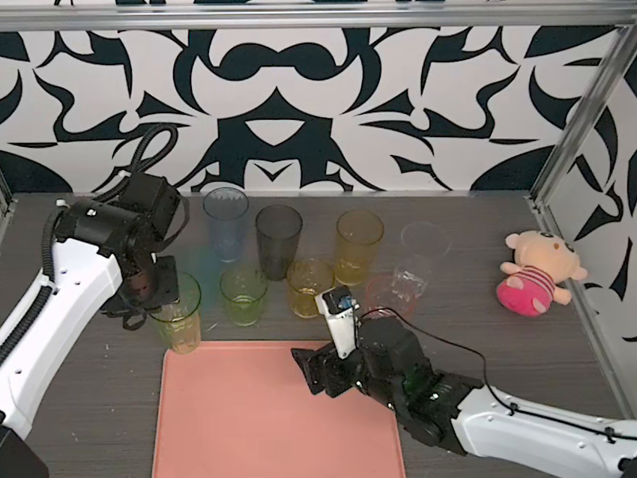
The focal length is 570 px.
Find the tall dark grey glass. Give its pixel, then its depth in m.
(279, 228), 1.020 m
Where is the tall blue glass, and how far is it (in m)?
(225, 207), 1.066 m
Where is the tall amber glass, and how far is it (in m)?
(358, 231), 1.004 m
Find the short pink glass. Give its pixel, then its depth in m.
(386, 296), 1.032 m
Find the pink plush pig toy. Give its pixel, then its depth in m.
(542, 267), 1.041 m
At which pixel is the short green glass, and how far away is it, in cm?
(240, 287), 105.1 cm
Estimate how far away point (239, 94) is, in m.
1.102
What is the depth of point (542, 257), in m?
1.058
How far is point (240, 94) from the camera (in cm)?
110.1
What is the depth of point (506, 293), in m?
1.049
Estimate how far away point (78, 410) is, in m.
0.948
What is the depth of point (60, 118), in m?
1.136
